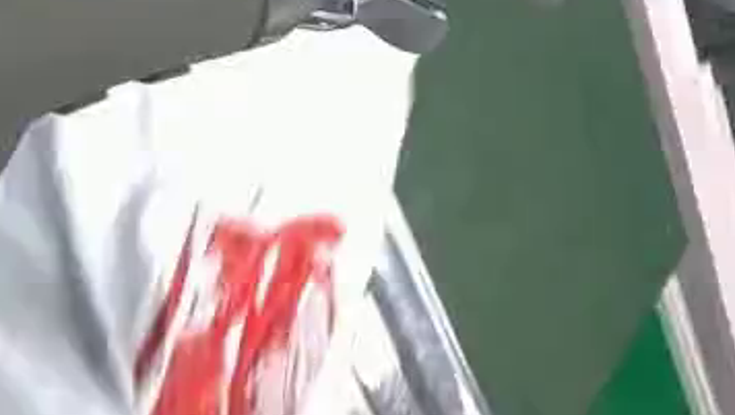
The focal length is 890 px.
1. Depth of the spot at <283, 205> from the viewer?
32.3 centimeters
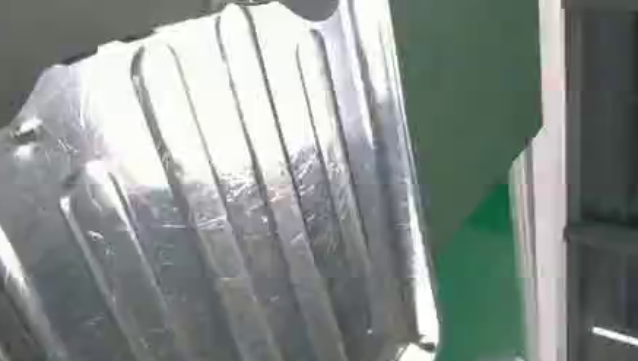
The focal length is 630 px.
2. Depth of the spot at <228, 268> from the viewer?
29.9 centimeters
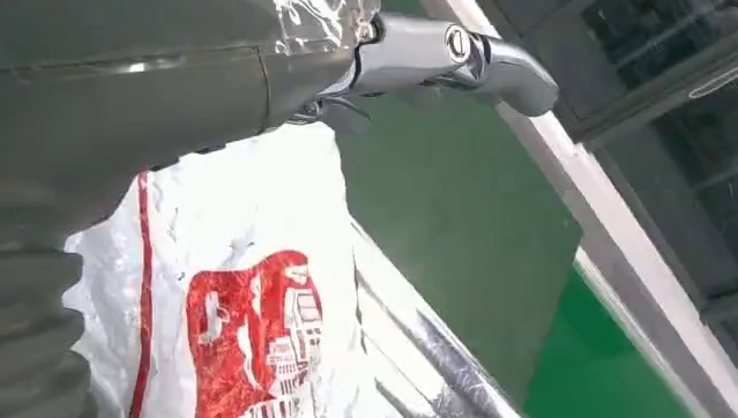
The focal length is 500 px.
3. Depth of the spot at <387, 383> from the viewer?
31.3 centimeters
